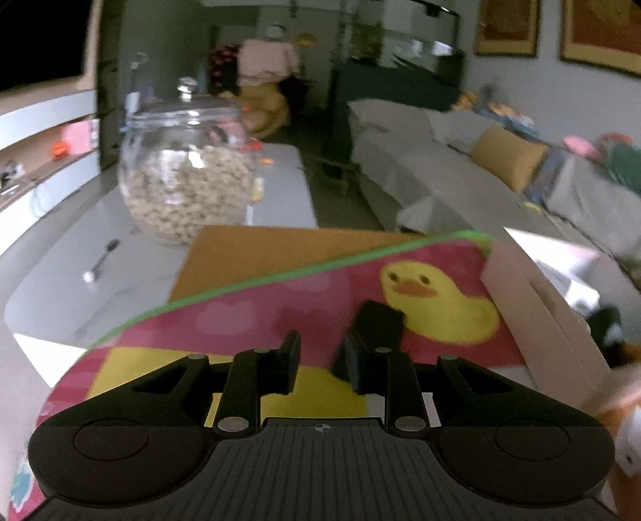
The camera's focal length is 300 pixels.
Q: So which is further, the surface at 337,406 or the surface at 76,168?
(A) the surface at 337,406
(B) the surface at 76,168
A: (B) the surface at 76,168
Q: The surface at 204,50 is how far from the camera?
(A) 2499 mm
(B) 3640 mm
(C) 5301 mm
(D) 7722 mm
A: (A) 2499 mm
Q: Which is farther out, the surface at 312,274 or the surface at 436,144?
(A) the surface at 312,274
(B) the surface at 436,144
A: (B) the surface at 436,144
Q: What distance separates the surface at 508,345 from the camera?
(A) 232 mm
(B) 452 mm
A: (A) 232 mm
